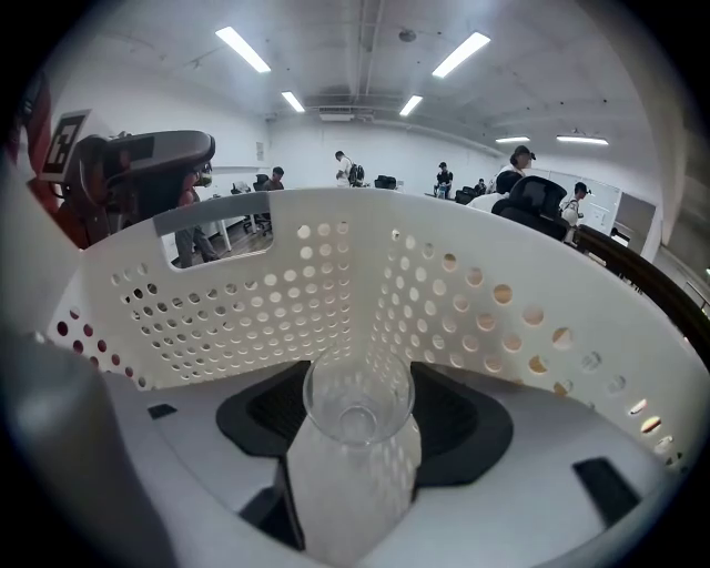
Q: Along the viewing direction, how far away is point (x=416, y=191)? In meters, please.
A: 5.010 m
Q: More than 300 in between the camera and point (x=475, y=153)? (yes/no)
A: No
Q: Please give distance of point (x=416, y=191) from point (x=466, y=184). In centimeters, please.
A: 184.9 cm
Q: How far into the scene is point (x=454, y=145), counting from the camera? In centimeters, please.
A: 407.9 cm
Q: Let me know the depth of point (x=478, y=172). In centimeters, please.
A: 444.6 cm
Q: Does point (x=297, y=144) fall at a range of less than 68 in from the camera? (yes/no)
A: No
